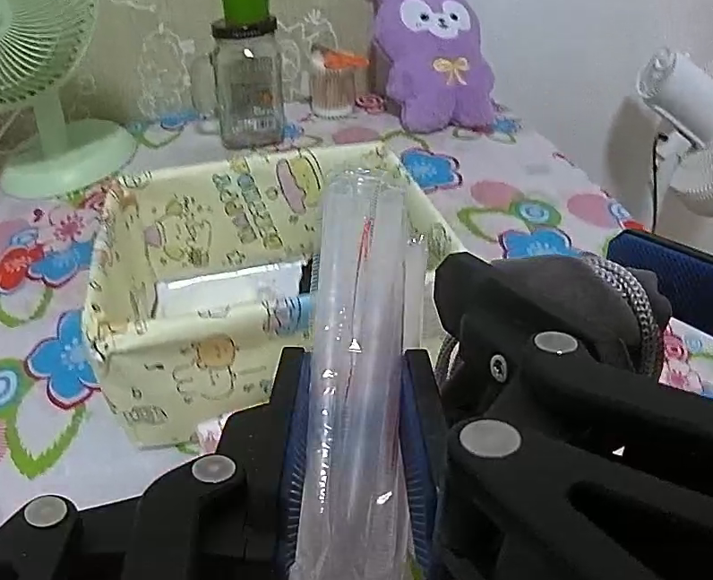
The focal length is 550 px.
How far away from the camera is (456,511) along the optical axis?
0.200 feet

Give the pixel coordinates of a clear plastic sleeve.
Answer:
(356, 384)

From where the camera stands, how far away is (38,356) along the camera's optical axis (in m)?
0.349

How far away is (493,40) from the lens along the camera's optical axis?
2.409 ft

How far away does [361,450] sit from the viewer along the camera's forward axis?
4.25 inches

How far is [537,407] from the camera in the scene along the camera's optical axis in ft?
0.258

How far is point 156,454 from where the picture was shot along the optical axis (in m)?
0.296

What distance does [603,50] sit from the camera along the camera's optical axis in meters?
0.783

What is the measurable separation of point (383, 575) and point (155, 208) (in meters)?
0.311

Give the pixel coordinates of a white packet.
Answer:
(227, 290)

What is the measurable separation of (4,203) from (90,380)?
0.311 m

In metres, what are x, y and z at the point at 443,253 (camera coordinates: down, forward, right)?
(-0.019, 0.298, 0.047)

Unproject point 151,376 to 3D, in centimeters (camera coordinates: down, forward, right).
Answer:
(4.3, 25.1, -9.8)

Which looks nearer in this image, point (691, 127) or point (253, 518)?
point (253, 518)

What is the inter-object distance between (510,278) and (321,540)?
6.9 cm

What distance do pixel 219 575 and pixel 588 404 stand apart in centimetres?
5.6

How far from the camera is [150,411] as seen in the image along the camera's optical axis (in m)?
0.267

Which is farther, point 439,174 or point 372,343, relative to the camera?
point 439,174

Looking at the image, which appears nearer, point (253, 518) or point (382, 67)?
point (253, 518)
